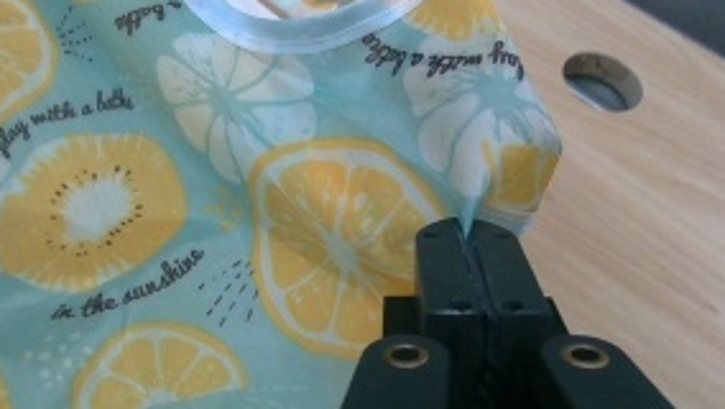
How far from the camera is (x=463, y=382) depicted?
0.08 metres

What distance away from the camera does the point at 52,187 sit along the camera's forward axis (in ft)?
0.69

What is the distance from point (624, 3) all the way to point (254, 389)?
0.35m

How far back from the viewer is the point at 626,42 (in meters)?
0.35

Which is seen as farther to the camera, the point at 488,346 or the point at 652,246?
the point at 652,246

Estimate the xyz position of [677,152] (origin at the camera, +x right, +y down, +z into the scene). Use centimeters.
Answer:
(17.5, -2.9, 29.4)

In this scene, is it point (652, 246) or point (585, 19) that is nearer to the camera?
point (652, 246)

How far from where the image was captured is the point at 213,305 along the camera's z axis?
0.19 metres

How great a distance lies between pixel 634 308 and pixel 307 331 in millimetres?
152

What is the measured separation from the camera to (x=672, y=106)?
0.32 metres

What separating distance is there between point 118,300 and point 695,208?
0.880 feet

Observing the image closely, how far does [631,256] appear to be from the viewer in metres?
0.25

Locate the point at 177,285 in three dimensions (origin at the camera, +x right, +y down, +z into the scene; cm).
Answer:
(-6.2, 2.7, 19.3)

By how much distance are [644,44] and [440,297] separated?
33.5cm

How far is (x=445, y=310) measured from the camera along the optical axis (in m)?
0.08

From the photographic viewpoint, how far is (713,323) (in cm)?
23.6

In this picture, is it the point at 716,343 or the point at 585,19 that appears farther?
the point at 585,19
